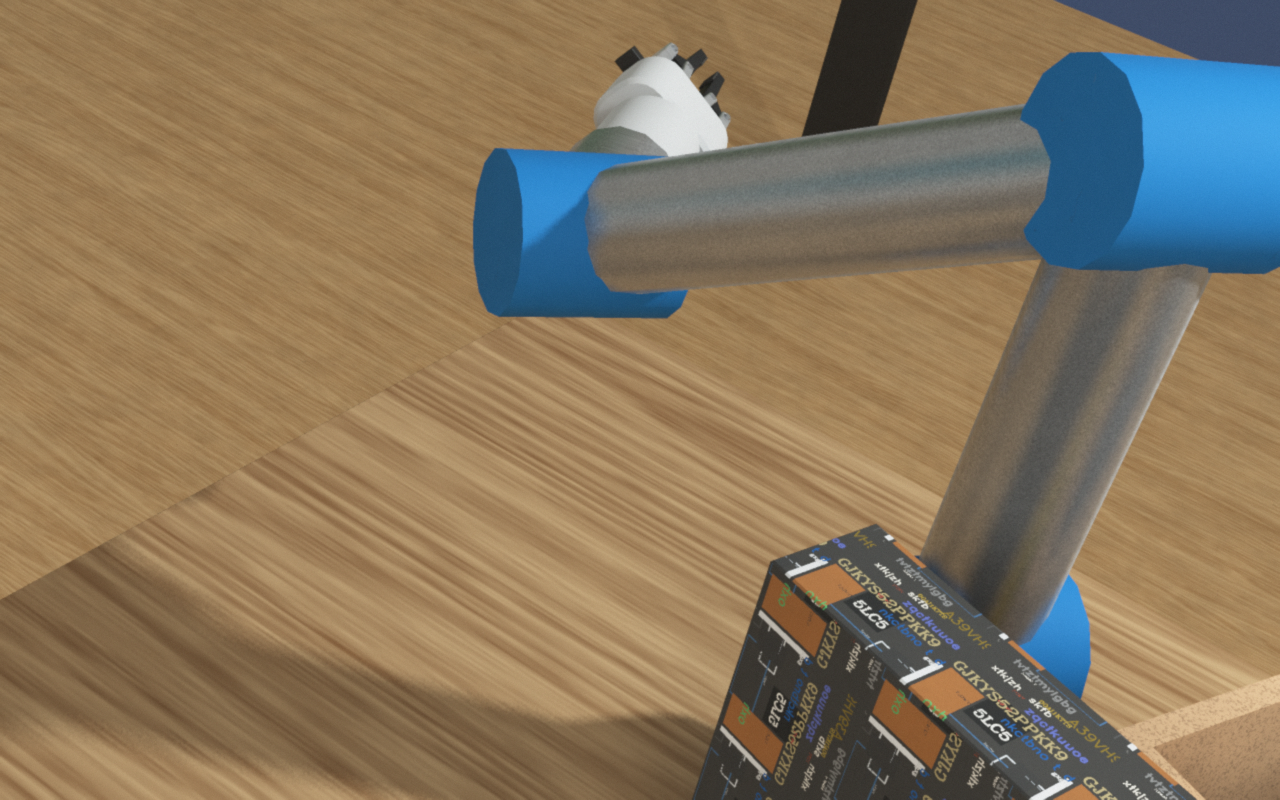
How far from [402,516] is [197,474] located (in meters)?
1.494

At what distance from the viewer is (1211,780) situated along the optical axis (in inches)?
32.17

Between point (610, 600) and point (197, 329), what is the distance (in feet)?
6.181

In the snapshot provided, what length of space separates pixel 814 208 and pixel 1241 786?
0.362 metres

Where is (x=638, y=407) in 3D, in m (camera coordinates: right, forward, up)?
(-0.001, 1.207, -0.005)

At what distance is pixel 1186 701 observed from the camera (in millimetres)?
1066

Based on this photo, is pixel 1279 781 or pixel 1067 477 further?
pixel 1279 781

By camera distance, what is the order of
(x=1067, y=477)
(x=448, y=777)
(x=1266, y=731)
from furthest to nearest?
(x=448, y=777) → (x=1266, y=731) → (x=1067, y=477)

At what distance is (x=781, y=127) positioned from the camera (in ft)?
12.929

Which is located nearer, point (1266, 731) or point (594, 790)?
point (1266, 731)

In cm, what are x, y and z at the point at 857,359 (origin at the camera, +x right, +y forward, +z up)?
(39.7, 313.9, 7.4)

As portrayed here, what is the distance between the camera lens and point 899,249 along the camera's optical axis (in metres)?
0.734

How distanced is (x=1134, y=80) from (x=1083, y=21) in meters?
4.680

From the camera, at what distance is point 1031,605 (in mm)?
772

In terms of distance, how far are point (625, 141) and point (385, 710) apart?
326mm

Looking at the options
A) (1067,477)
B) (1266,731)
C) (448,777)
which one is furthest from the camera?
(448,777)

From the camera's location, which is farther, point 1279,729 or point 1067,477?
point 1279,729

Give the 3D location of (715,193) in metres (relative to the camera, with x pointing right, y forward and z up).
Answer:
(0.034, 0.781, 0.094)

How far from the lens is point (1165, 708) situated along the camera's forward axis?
1056 mm

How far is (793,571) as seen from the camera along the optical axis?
2.001 ft

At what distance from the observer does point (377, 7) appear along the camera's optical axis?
4.013m

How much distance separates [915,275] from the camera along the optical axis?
11.380 ft

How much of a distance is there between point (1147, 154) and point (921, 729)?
0.739 feet
